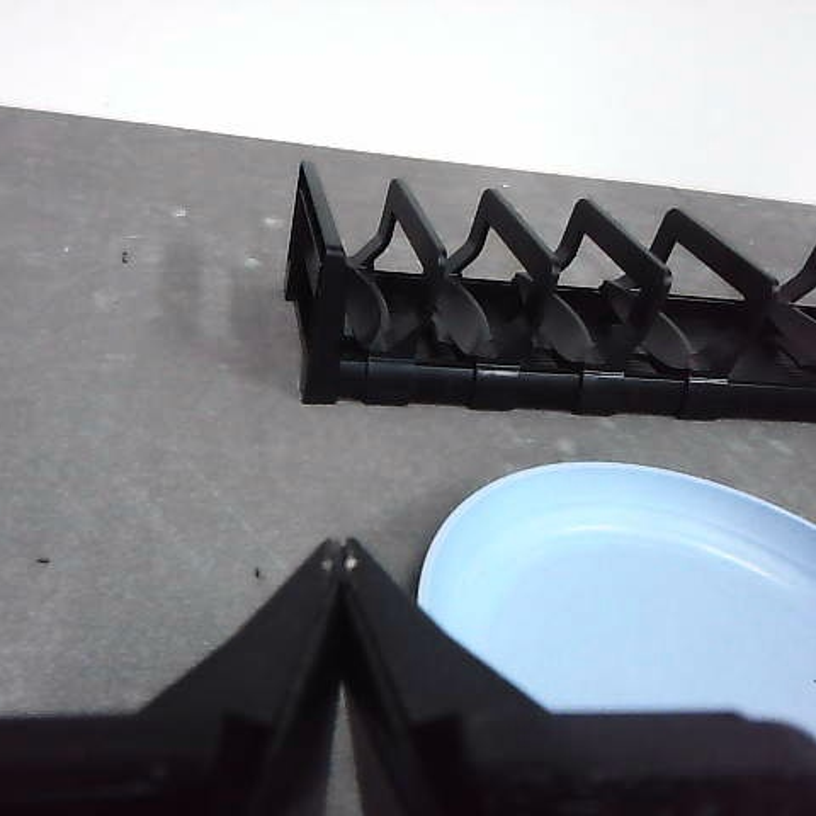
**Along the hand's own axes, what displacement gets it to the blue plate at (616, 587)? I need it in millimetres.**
105 mm right, 94 mm down, 136 mm forward

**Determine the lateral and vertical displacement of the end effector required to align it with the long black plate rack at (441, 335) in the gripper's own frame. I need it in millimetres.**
52 mm right, 30 mm down

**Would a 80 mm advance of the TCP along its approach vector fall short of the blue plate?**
yes

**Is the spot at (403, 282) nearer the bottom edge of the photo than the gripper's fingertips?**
no

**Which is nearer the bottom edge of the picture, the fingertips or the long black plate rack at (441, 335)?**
the fingertips

